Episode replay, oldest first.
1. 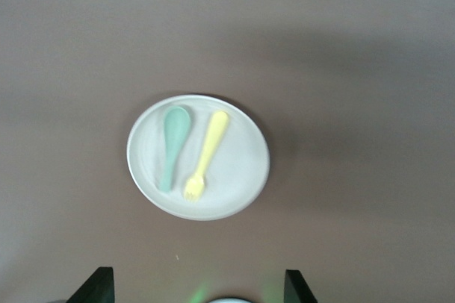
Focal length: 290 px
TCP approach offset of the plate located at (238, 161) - 27 cm
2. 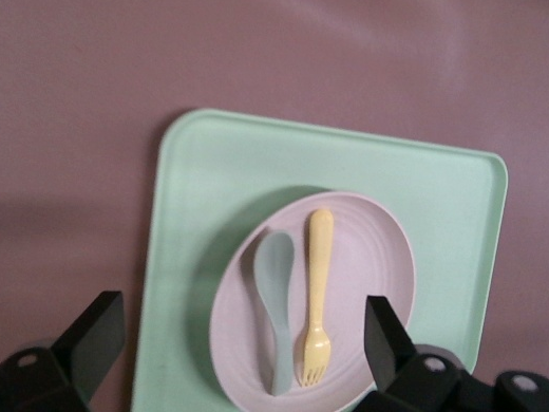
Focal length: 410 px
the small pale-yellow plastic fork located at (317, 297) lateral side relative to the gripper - right
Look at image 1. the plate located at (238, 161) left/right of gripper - right
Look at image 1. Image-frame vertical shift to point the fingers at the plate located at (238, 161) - up
